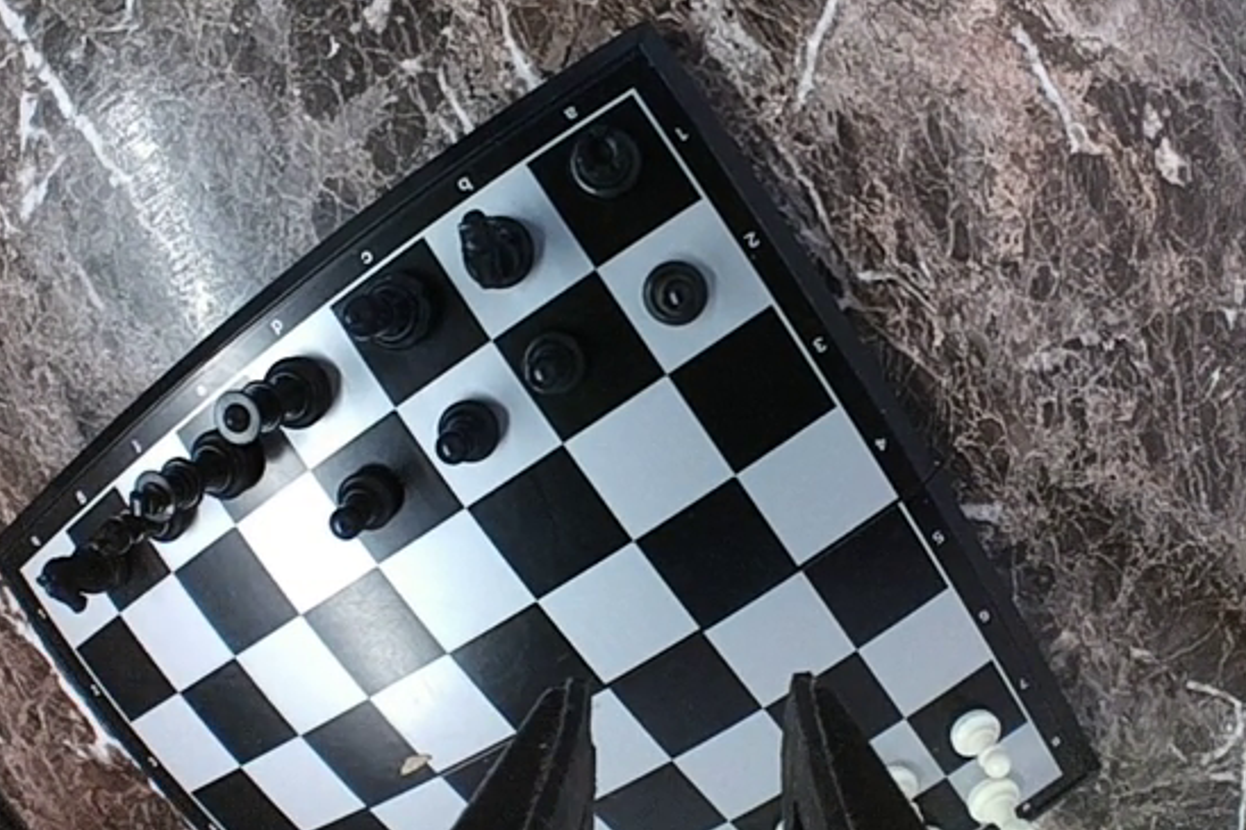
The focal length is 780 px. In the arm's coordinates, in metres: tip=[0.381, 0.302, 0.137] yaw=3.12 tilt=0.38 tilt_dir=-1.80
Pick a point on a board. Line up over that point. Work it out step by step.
Board: at (703, 524)
Where the gripper would land: (657, 501)
Gap right in the picture ≈ 0.011 m
Gap up in the picture ≈ -0.006 m
Picture right, in the arm's axes = (cos(yaw), sin(yaw)) = (cos(3.12), sin(3.12)) = (-1.000, 0.022)
Picture up, in the arm's axes = (-sin(yaw), cos(yaw)) = (-0.022, -1.000)
Move = gap right × picture right + gap up × picture up = 0.011 × (-1.000, 0.022) + (-0.006) × (-0.022, -1.000) = (-0.011, 0.006) m
New position = tip + move = (0.381, 0.302) + (-0.011, 0.006) = (0.370, 0.308) m
Distance to move = √((-0.011)² + 0.006²) = 0.013 m
Already lined up (within 0.02 m)? 0.013 < 0.02, so yes
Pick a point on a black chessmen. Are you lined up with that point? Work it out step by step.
Black chessmen: at (294, 392)
Where the gripper would land: (657, 501)
Gap right in the picture ≈ -0.092 m
Gap up in the picture ≈ 0.031 m
Picture right, in the arm's axes = (cos(yaw), sin(yaw)) = (cos(3.12), sin(3.12)) = (-1.000, 0.022)
Picture up, in the arm's axes = (-sin(yaw), cos(yaw)) = (-0.022, -1.000)
Move = gap right × picture right + gap up × picture up = -0.092 × (-1.000, 0.022) + 0.031 × (-0.022, -1.000) = (0.091, -0.033) m
New position = tip + move = (0.381, 0.302) + (0.091, -0.033) = (0.472, 0.269) m
Distance to move = √(0.091² + (-0.033)²) = 0.097 m
Lined up (within 0.02 m)? 0.097 ≥ 0.02, so no
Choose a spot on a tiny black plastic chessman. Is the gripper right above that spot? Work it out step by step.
Tiny black plastic chessman: at (392, 314)
Where the gripper would land: (657, 501)
Gap right in the picture ≈ -0.064 m
Gap up in the picture ≈ 0.050 m
Picture right, in the arm's axes = (cos(yaw), sin(yaw)) = (cos(3.12), sin(3.12)) = (-1.000, 0.022)
Picture up, in the arm's axes = (-sin(yaw), cos(yaw)) = (-0.022, -1.000)
Move = gap right × picture right + gap up × picture up = -0.064 × (-1.000, 0.022) + 0.050 × (-0.022, -1.000) = (0.063, -0.051) m
New position = tip + move = (0.381, 0.302) + (0.063, -0.051) = (0.444, 0.251) m
Distance to move = √(0.063² + (-0.051)²) = 0.081 m
Lined up (within 0.02 m)? 0.081 ≥ 0.02, so no
